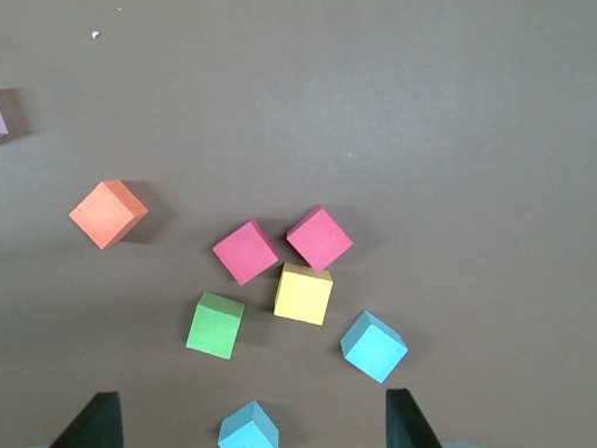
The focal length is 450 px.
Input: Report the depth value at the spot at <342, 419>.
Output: That's 65.5 cm.
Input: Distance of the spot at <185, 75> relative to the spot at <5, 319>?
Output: My estimate is 42.9 cm.
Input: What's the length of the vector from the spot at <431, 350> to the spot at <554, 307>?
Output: Straight line: 18.3 cm.
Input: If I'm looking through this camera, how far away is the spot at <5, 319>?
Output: Around 62.2 cm.
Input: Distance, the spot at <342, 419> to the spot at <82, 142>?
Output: About 53.6 cm, straight-line.
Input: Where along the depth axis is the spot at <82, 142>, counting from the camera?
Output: Approximately 59.7 cm.
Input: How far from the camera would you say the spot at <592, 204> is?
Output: Its depth is about 62.2 cm.
